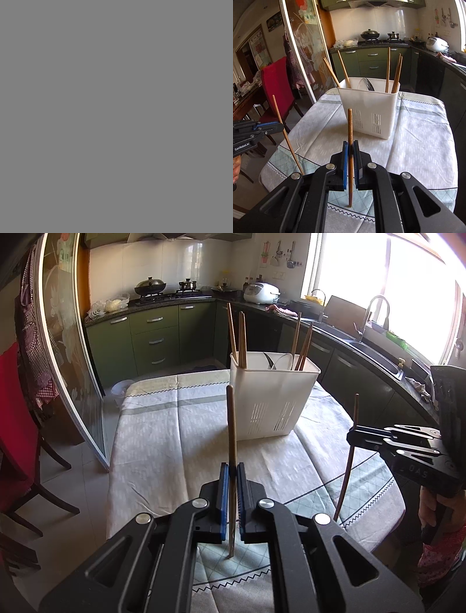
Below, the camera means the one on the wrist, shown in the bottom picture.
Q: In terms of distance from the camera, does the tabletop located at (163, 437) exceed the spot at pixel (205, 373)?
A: no
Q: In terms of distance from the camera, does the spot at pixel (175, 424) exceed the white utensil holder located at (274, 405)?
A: yes
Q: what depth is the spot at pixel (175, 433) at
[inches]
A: 13.7 in
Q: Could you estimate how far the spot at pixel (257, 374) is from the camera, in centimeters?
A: 23.9 cm
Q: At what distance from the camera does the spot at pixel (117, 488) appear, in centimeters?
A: 24.8 cm
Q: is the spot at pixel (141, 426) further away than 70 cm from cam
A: no
